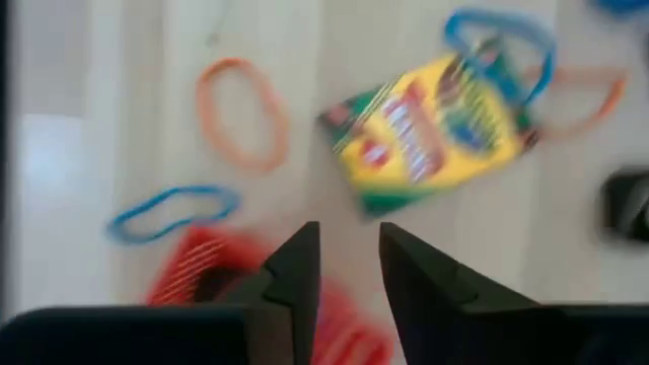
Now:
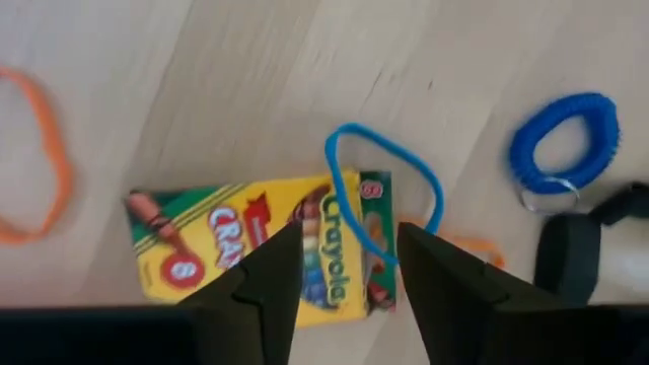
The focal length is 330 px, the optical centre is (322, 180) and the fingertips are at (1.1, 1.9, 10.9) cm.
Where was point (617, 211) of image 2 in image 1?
out of view
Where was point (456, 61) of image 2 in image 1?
out of view
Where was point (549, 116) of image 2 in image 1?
out of view
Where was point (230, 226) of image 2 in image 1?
[398, 110]
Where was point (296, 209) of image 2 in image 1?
[441, 82]
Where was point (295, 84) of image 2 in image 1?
out of view
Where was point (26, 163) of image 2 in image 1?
[254, 119]
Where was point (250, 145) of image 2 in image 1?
[393, 51]
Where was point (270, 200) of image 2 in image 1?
[421, 81]
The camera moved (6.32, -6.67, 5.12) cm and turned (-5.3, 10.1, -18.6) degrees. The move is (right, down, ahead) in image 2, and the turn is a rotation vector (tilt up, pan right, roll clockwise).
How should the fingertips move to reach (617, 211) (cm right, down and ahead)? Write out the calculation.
Match in image 1: out of view, so can't triangulate
Estimated depth ≈ 16.7 cm
Right of the camera ≈ 15.1 cm
Down from the camera ≈ 1.6 cm
From the fingertips = (right, down, depth) - fingertips = (15.1, 1.6, 16.7) - (1.1, 1.9, 10.9) = (14.0, -0.3, 5.8) cm
Between the fingers? no
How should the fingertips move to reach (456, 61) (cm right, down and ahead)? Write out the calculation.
Match in image 1: out of view, so can't triangulate
Estimated depth ≈ 15.0 cm
Right of the camera = (x - centre x) · depth / focal length = (456 - 322) · 15.0 / 330 = 6.1 cm
Down from the camera = (y - centre y) · depth / focal length = (61 - 180) · 15.0 / 330 = -5.4 cm
From the fingertips = (right, down, depth) - fingertips = (6.1, -5.4, 15.0) - (1.1, 1.9, 10.9) = (5.0, -7.3, 4.1) cm
Between the fingers? no
